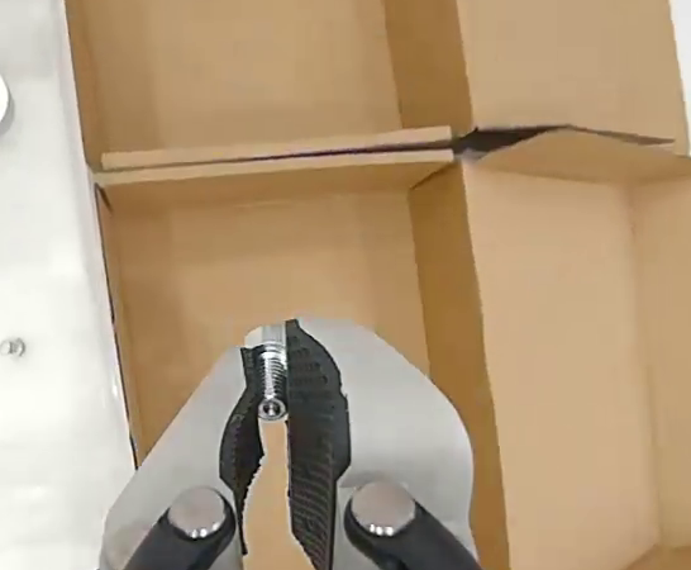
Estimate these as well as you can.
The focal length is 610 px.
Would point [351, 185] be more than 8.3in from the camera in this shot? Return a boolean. true
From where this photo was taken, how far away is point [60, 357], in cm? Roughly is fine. 37cm
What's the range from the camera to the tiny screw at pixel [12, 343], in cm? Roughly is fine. 36cm
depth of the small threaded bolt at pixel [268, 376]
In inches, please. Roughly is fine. 5in
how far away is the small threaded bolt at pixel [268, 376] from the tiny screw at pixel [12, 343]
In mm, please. 307mm
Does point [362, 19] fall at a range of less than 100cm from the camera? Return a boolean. true
